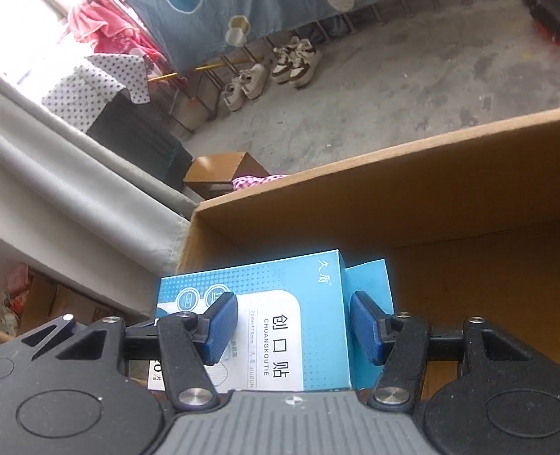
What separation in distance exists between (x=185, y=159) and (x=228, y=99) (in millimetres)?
368

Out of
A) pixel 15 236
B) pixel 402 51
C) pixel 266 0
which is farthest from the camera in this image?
pixel 266 0

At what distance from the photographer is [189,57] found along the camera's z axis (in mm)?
1606

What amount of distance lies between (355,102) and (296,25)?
0.560 metres

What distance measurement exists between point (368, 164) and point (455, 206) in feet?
0.229

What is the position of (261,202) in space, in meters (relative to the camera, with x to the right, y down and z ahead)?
(-0.013, -0.018, 0.238)

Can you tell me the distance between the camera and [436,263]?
243mm

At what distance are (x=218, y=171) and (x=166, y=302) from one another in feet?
3.016

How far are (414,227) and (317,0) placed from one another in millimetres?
1386

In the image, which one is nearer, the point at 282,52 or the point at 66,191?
the point at 66,191

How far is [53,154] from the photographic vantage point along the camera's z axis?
847 millimetres

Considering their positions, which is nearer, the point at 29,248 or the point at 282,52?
the point at 29,248

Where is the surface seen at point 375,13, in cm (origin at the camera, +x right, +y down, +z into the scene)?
(42.2, -95.9, 124.8)

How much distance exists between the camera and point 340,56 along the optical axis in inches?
52.32

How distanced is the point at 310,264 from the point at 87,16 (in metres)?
1.976

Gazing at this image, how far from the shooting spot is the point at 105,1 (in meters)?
1.338

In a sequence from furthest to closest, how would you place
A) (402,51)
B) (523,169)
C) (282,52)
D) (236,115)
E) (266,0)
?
(236,115)
(282,52)
(266,0)
(402,51)
(523,169)

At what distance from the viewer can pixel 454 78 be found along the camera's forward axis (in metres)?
0.914

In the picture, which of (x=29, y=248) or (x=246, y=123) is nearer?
(x=29, y=248)

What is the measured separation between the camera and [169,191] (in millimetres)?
1199

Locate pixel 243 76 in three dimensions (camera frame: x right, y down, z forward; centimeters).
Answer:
(-18.8, -74.6, 154.6)

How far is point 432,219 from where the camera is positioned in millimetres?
217

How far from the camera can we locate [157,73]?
1.636 metres
